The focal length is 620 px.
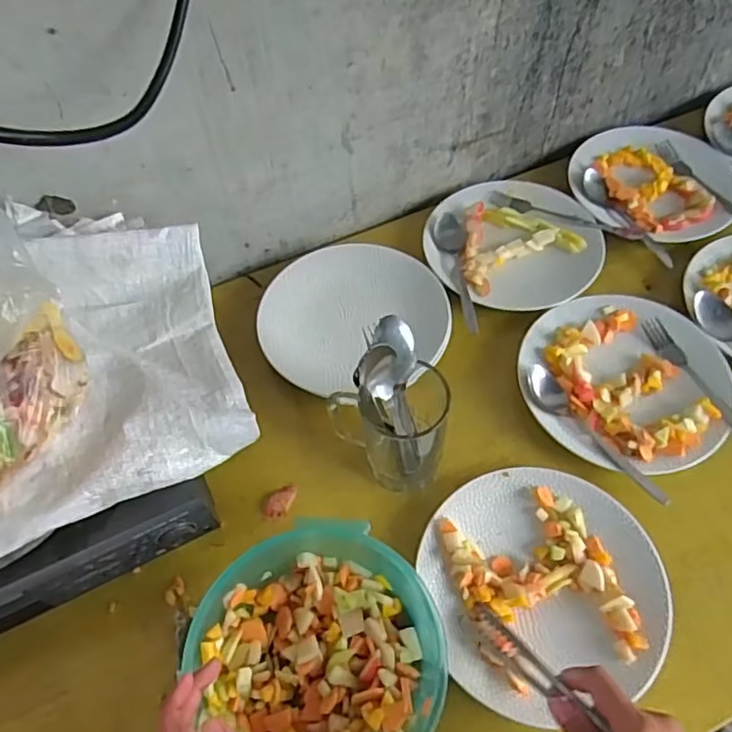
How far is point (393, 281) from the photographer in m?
0.688

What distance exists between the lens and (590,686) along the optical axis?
383 millimetres

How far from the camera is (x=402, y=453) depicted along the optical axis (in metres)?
0.560

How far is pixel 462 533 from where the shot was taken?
1.770 feet

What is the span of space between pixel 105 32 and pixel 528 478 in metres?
0.507

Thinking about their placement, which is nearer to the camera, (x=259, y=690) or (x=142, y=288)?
(x=259, y=690)

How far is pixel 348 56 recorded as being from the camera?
58.4cm

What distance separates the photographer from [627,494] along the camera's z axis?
0.563 metres

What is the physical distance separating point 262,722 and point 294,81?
0.555 m

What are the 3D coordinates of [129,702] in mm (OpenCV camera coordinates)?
(-197, 280, 514)

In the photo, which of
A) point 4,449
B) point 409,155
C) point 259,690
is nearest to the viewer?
point 4,449

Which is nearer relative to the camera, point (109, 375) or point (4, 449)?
point (4, 449)

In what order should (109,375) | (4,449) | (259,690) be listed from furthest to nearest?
1. (109,375)
2. (259,690)
3. (4,449)

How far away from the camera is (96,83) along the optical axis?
49.7 cm

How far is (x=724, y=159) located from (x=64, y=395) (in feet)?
2.646

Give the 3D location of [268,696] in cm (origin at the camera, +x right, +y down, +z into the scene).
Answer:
(-7.6, 25.8, 48.1)

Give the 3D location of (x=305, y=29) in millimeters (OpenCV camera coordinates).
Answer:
(-53, -296, 542)

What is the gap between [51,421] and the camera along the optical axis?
463mm

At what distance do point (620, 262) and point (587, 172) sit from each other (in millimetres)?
139

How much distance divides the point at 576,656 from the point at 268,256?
53.1 cm

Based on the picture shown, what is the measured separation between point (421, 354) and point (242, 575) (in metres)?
0.279

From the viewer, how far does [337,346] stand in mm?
658
